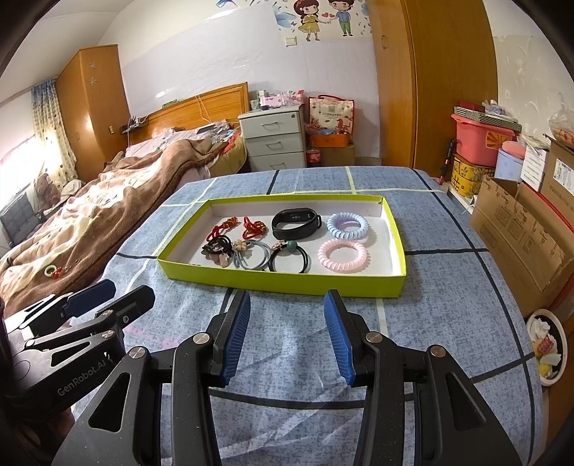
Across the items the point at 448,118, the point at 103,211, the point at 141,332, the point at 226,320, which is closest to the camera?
the point at 226,320

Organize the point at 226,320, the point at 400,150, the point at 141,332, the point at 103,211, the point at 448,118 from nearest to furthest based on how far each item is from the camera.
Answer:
the point at 226,320, the point at 141,332, the point at 103,211, the point at 448,118, the point at 400,150

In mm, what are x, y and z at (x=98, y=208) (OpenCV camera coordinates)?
(-744, -127, 637)

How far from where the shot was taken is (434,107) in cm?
72.5

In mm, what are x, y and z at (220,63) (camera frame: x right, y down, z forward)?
(-564, -1531, 1384)

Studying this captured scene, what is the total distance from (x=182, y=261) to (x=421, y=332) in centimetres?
29.4

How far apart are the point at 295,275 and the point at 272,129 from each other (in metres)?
1.314

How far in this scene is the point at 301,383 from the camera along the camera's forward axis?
0.146 m

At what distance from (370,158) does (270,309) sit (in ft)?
6.091

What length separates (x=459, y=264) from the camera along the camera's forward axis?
20.5cm

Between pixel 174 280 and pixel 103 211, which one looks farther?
pixel 103 211

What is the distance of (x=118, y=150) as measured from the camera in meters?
1.688

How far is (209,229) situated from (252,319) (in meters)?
0.186

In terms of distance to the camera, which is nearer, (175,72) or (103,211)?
(103,211)

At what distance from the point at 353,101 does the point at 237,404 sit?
1762 millimetres

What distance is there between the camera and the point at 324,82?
1.405 metres

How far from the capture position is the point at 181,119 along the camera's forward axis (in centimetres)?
164.6

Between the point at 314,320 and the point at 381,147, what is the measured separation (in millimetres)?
1770

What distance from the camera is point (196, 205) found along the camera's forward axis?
41.4cm

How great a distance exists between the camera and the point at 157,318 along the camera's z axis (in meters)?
0.210

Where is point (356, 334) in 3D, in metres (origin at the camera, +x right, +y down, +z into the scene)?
(0.028, 0.037, 0.079)

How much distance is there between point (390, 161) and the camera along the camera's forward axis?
4.432 ft
